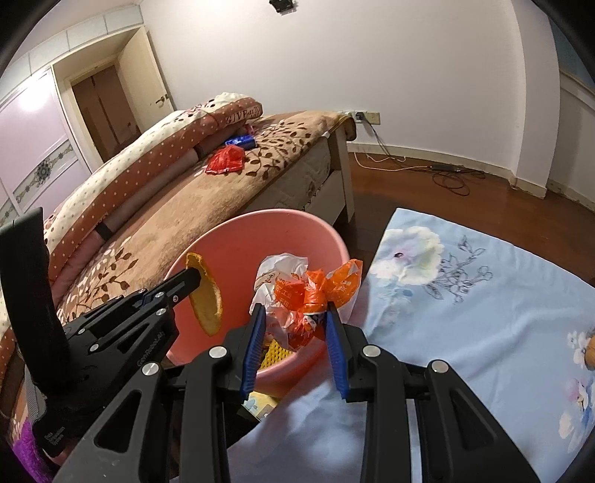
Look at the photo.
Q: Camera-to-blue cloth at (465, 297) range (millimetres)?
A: 182 mm
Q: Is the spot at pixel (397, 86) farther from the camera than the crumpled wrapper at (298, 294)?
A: yes
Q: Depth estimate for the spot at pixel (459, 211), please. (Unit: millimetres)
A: 932 mm
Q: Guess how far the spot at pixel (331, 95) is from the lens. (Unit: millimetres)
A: 1319 mm
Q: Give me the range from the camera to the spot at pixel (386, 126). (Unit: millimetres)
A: 1298 mm
